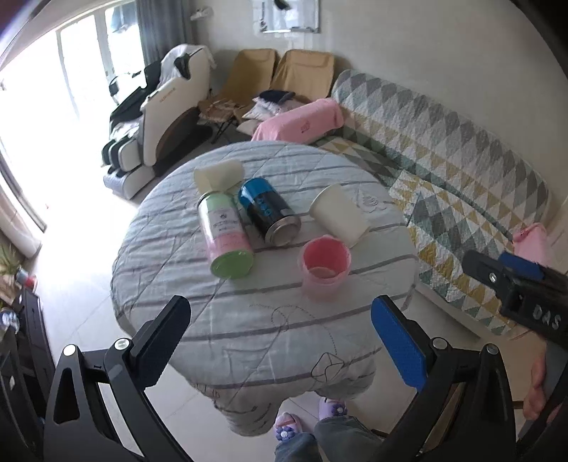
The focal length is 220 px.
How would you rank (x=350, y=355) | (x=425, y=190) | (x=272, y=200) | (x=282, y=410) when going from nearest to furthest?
1. (x=350, y=355)
2. (x=272, y=200)
3. (x=282, y=410)
4. (x=425, y=190)

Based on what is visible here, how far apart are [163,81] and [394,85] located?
202.6 centimetres

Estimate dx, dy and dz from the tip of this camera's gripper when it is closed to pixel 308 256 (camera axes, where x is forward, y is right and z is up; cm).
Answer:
(15.5, 3.9, 0.6)

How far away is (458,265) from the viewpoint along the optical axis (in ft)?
2.257

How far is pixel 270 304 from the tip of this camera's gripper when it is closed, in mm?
175

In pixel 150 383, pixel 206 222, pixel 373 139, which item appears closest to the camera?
pixel 150 383

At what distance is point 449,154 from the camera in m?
0.882

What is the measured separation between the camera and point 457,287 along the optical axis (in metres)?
0.681

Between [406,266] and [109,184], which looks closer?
[406,266]

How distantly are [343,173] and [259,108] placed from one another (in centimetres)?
122.5

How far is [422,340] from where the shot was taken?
0.066 m

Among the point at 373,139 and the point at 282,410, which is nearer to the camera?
the point at 282,410

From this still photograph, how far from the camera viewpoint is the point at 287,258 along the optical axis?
13.43 inches

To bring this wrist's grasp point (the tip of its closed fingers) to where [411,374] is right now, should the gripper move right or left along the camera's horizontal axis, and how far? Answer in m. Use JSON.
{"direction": "right", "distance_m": 0.052}

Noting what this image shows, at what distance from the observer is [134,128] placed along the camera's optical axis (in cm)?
135.3

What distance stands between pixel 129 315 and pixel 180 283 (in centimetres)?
11.7

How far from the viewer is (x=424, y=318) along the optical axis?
0.897 m

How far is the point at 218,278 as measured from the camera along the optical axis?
0.318 metres

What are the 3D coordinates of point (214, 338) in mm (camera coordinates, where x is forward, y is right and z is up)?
(261, -87, -140)

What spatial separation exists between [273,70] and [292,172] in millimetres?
1600

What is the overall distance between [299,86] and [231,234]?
158.1 cm

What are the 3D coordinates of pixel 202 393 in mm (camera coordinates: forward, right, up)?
(232, -107, -222)

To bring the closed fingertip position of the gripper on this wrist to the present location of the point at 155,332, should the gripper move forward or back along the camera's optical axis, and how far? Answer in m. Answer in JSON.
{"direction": "back", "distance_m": 0.056}

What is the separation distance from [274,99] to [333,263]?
140.7cm

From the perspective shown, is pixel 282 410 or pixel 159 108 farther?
pixel 159 108

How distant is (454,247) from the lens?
73.9cm

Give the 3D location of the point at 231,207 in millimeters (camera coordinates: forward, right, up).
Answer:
(334, -73, 40)
